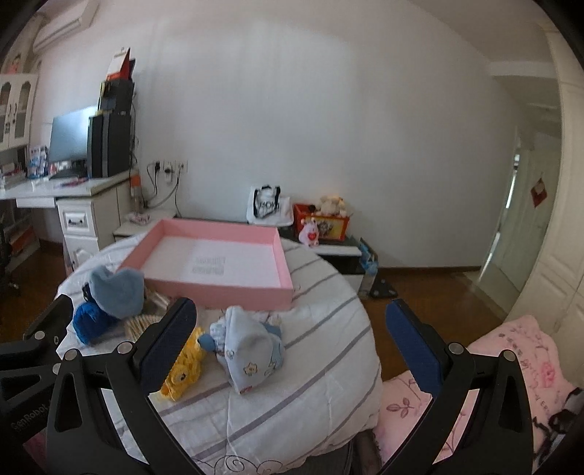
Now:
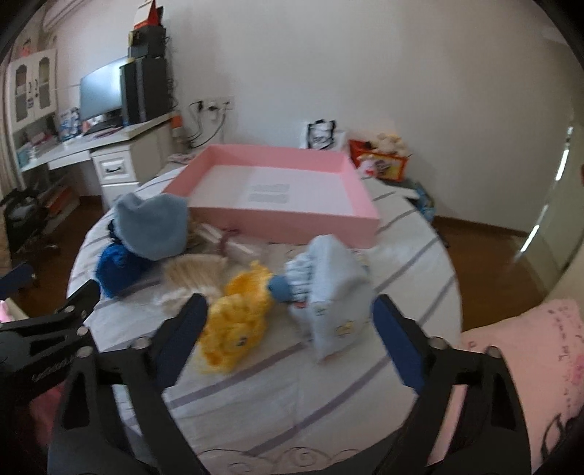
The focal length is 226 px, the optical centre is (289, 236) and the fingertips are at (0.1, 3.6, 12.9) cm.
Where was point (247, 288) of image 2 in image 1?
[186, 341]
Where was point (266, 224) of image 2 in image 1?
[204, 293]
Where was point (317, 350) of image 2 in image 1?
[235, 385]
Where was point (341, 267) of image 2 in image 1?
[244, 327]
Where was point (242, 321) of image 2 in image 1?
[182, 363]
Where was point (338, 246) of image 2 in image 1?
[241, 313]
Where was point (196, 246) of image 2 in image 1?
[149, 309]
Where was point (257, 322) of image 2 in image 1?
[193, 365]
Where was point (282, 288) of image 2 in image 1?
[208, 342]
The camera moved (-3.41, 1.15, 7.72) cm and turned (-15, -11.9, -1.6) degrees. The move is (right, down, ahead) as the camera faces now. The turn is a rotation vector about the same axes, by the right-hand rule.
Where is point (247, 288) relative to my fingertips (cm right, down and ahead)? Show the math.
Match in image 1: (186, 341)
Lens distortion: too large to triangulate
Depth ~ 20.0 cm
Right of the camera ~ -3.9 cm
Down from the camera ~ 4.8 cm
From the fingertips = (right, down, depth) - fingertips = (-3.9, 4.8, 20.0) - (0.1, 3.6, 12.9) = (-4.0, 1.2, 7.1) cm
If I closed now, would that point be between the fingertips? no
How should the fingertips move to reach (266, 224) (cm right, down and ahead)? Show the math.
Match in image 1: (204, 293)
Lens distortion: too large to triangulate
Depth ~ 25.6 cm
Right of the camera = (x - centre x) * depth / focal length = (266 - 289) * 25.6 / 226 = -2.6 cm
Down from the camera = (y - centre y) * depth / focal length = (224 - 236) * 25.6 / 226 = -1.4 cm
From the fingertips = (right, down, depth) - fingertips = (-2.6, -1.4, 25.6) - (0.1, 3.6, 12.9) = (-2.7, -5.0, 12.7) cm
If I closed now, would that point be between the fingertips? no
